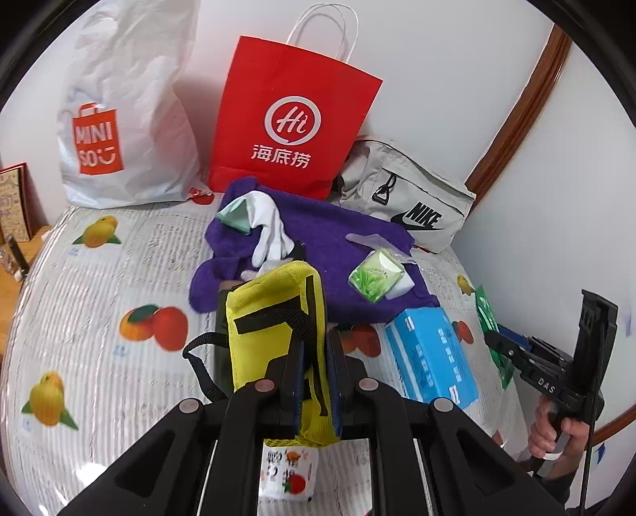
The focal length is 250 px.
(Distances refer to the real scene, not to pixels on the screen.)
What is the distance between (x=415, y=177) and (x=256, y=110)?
0.315 m

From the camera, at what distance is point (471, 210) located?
2.171 feet

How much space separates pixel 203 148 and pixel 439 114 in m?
0.538

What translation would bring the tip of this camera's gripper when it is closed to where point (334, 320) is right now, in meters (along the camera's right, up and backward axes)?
(0.027, -0.022, -0.178)

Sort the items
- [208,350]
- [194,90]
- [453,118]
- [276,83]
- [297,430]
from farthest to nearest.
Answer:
[453,118] > [194,90] > [276,83] > [208,350] > [297,430]

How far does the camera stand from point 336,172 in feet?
1.353

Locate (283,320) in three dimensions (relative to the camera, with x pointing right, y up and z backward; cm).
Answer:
(-1.6, -2.3, -12.4)

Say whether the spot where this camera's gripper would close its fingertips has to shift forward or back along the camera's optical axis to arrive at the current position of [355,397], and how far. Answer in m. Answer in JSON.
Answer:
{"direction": "back", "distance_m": 0.059}

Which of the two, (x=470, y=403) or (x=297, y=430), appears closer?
(x=297, y=430)

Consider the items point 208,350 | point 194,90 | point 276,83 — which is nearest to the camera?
point 208,350

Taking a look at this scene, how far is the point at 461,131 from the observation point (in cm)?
48.6

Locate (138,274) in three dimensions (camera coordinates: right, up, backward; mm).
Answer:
(-215, 3, -245)

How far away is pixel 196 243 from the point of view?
12.12 inches

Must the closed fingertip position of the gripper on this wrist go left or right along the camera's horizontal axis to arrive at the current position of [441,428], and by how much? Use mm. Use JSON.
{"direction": "right", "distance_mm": 37}

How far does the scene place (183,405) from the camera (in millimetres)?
62

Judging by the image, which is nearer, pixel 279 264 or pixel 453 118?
pixel 279 264

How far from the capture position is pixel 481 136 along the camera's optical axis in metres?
0.499

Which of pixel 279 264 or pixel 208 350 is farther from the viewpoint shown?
pixel 279 264

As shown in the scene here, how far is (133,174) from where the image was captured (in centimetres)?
23.6

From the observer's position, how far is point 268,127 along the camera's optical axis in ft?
1.035

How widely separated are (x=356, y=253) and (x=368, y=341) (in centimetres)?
16.0

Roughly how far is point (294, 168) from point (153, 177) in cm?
23.0

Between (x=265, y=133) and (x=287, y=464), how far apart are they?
16.75 inches

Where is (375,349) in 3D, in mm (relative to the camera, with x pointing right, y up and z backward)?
(82, -99, -311)

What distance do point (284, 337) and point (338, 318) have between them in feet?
0.620

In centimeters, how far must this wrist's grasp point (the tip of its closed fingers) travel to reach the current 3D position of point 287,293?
2.9

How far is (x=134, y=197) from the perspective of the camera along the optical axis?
0.269 meters
